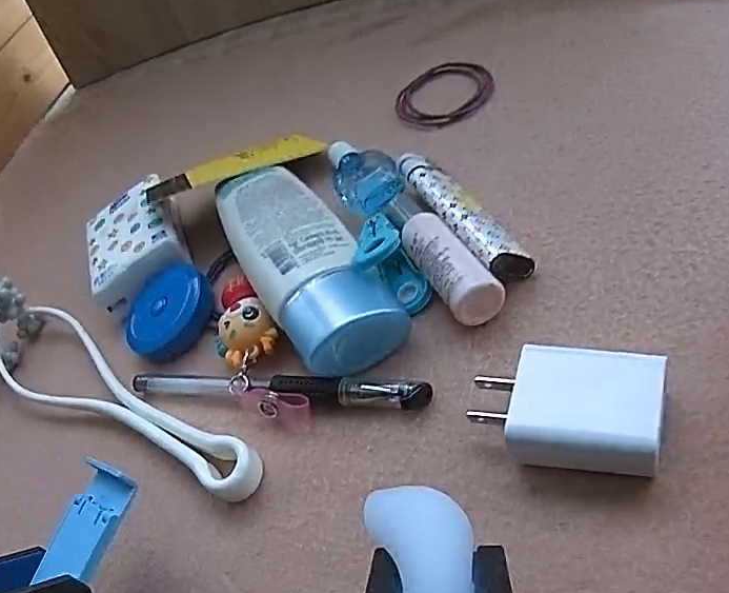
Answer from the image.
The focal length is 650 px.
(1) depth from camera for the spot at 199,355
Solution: About 11.5 in
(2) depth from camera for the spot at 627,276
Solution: About 8.9 in
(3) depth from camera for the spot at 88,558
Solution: About 7.3 in
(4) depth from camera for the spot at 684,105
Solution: About 10.5 in
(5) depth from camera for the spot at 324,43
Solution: About 16.9 in
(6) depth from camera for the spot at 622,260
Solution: About 9.1 in
